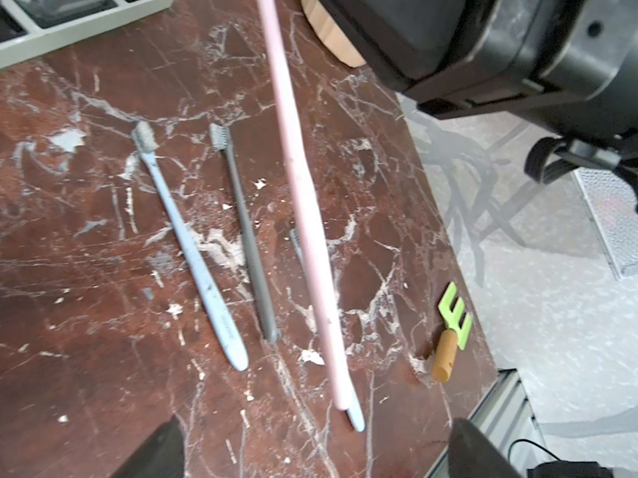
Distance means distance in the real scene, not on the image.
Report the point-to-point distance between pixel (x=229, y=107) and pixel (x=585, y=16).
about 32.5 centimeters
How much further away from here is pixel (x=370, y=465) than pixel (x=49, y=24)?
about 10.8 centimeters
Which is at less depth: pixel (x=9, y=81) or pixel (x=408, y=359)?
pixel (x=9, y=81)
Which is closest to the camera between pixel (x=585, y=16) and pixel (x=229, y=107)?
pixel (x=585, y=16)
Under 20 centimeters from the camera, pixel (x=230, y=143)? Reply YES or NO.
NO
